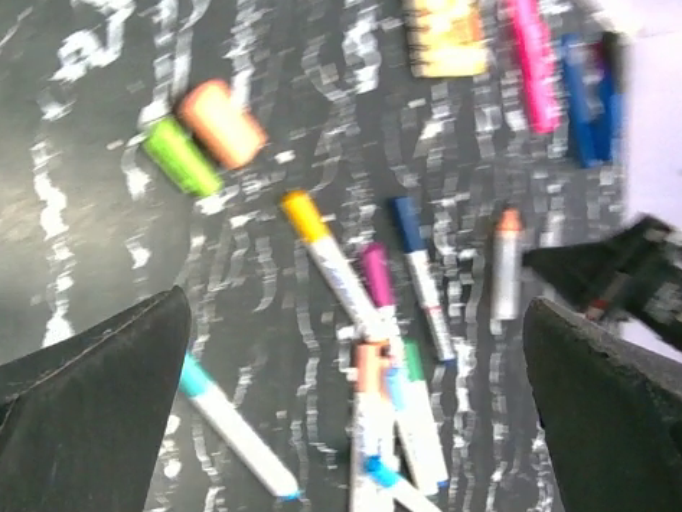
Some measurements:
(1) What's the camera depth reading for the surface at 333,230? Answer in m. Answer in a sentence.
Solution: By my estimate, the surface at 333,230 is 0.354 meters from the camera.
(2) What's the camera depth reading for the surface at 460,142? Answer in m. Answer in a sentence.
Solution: By my estimate, the surface at 460,142 is 0.457 meters from the camera.
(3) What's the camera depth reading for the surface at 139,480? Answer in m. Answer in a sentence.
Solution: By my estimate, the surface at 139,480 is 0.122 meters from the camera.
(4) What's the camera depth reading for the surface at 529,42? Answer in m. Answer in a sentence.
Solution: By my estimate, the surface at 529,42 is 0.522 meters from the camera.
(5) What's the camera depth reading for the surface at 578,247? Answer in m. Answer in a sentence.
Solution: By my estimate, the surface at 578,247 is 0.490 meters from the camera.
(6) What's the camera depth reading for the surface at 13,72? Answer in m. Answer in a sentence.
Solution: By my estimate, the surface at 13,72 is 0.223 meters from the camera.
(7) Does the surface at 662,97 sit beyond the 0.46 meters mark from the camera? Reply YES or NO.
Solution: YES
